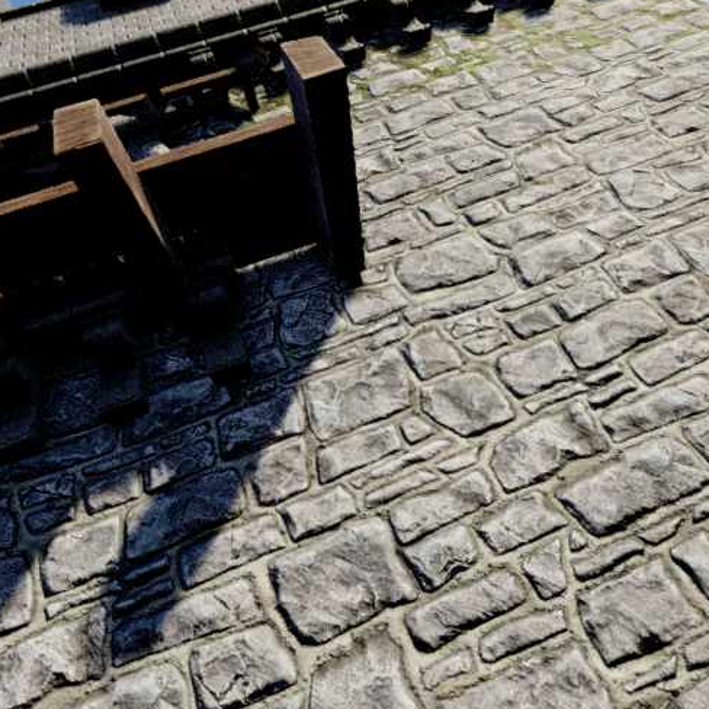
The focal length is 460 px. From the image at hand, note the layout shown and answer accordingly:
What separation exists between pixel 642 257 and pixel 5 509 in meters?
5.55

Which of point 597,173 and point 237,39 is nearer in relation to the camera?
point 597,173

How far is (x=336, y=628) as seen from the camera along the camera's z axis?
278 cm

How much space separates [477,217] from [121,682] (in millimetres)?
4610

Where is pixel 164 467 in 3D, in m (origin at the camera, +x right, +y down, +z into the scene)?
(-1.43, 0.85, 3.45)

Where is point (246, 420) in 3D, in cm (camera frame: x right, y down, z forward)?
(-85, 52, 361)

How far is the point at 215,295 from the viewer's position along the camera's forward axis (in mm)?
3822

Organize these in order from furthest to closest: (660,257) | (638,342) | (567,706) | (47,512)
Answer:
(660,257)
(638,342)
(47,512)
(567,706)

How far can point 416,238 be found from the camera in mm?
4539

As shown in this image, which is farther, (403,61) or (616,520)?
(403,61)

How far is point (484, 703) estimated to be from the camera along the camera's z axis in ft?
8.31

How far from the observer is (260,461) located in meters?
3.41

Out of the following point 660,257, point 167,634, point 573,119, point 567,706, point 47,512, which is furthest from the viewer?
point 573,119

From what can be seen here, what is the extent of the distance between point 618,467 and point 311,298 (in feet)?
8.95

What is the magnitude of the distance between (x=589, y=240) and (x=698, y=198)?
120 centimetres

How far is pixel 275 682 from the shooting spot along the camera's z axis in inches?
105

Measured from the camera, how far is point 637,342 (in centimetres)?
369

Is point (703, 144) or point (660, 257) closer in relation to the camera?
point (660, 257)

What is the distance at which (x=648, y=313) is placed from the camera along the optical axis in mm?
3831

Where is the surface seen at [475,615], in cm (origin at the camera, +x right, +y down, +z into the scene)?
(71, 154, 276)

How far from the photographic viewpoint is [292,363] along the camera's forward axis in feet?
12.7

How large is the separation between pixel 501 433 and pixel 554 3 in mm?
7078

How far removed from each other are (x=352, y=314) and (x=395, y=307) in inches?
15.3
